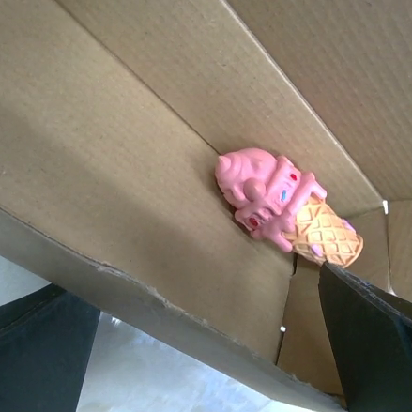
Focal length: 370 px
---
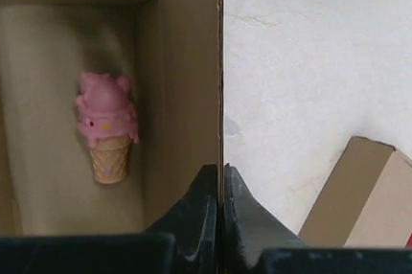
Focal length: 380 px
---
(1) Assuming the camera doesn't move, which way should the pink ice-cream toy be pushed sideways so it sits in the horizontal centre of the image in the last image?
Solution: Right.
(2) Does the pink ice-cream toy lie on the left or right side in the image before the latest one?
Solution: Right.
